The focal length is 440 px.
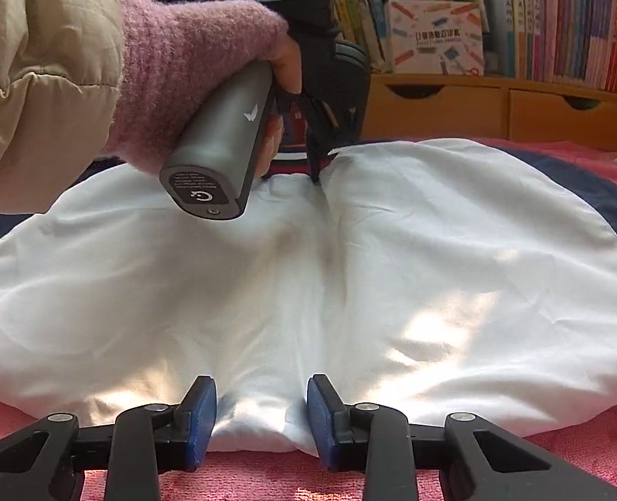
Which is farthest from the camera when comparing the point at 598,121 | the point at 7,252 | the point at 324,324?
the point at 598,121

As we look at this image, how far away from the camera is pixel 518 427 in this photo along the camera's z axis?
0.128 m

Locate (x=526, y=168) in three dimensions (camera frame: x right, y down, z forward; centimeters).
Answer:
(13.6, -5.3, 24.7)

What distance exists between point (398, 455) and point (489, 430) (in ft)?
0.075

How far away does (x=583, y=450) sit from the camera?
133mm

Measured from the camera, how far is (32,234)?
23.1cm

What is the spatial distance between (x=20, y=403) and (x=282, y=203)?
0.677 feet

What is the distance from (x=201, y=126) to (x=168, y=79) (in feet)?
0.071

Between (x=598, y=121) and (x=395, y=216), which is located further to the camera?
(x=598, y=121)

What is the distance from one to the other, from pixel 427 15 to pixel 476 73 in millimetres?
93

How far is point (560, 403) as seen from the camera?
13.5 centimetres

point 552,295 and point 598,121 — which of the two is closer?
point 552,295

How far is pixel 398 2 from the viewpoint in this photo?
464 mm

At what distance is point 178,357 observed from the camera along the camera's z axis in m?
0.161

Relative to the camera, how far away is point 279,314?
18.1cm

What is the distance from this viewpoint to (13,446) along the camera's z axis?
65 mm

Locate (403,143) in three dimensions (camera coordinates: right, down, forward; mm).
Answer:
(67, -75, 298)

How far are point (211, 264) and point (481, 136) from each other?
1.413ft

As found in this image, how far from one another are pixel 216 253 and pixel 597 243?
202 millimetres

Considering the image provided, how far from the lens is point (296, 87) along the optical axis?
0.220 m

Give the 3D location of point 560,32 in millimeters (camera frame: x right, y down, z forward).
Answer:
(361, -312, 491)

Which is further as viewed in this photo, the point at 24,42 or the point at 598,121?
the point at 598,121

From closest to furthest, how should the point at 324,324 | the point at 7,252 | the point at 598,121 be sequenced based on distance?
1. the point at 324,324
2. the point at 7,252
3. the point at 598,121
